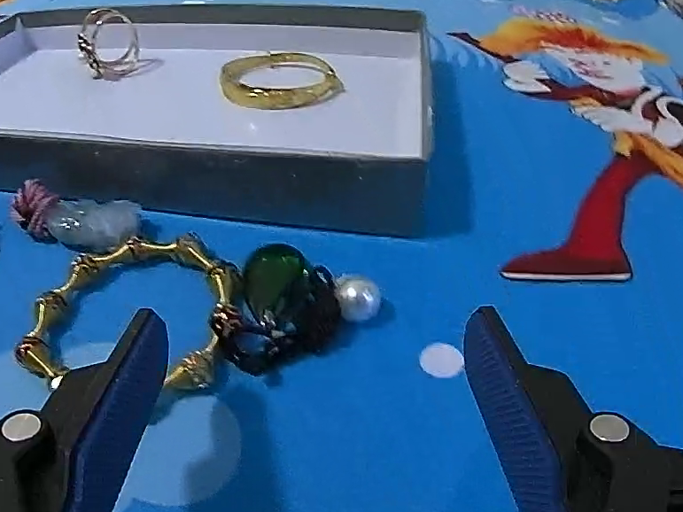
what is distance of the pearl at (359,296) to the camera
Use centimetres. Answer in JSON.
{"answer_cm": 15.7}

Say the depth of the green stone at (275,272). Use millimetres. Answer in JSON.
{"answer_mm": 168}

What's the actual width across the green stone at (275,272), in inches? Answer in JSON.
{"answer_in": 0.8}

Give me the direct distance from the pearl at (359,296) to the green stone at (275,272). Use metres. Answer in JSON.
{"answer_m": 0.028}

